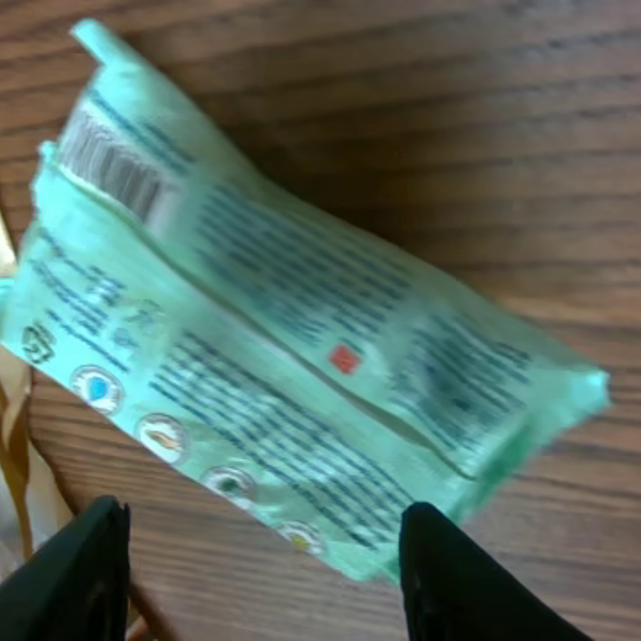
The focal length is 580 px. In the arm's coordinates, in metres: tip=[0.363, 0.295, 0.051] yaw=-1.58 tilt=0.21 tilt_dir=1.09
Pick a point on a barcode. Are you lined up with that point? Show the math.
Barcode: at (97, 157)
Going straight down, the gripper lands at: (305, 440)
Gap right in the picture ≈ -0.046 m
Gap up in the picture ≈ 0.057 m
Picture right, in the arm's axes = (cos(yaw), sin(yaw)) = (cos(-1.58), sin(-1.58)) = (-0.009, -1.000)
Picture up, in the arm's axes = (-sin(yaw), cos(yaw)) = (1.000, -0.009)
Move = gap right × picture right + gap up × picture up = -0.046 × (-0.009, -1.000) + 0.057 × (1.000, -0.009) = (0.057, 0.045) m
New position = tip + move = (0.363, 0.295) + (0.057, 0.045) = (0.420, 0.340) m
Distance to move = √(0.057² + 0.045²) = 0.073 m
Lined up (within 0.02 m)? 0.073 ≥ 0.02, so no
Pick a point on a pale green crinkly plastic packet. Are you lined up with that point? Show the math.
Pale green crinkly plastic packet: at (298, 362)
Going straight down, the gripper lands at: (305, 440)
Gap right in the picture ≈ -0.002 m
Gap up in the picture ≈ 0.017 m
Picture right, in the arm's axes = (cos(yaw), sin(yaw)) = (cos(-1.58), sin(-1.58)) = (-0.009, -1.000)
Picture up, in the arm's axes = (-sin(yaw), cos(yaw)) = (1.000, -0.009)
Move = gap right × picture right + gap up × picture up = -0.002 × (-0.009, -1.000) + 0.017 × (1.000, -0.009) = (0.017, 0.002) m
New position = tip + move = (0.363, 0.295) + (0.017, 0.002) = (0.380, 0.297) m
Distance to move = √(0.017² + 0.002²) = 0.017 m
Lined up (within 0.02 m)? 0.017 < 0.02, so yes
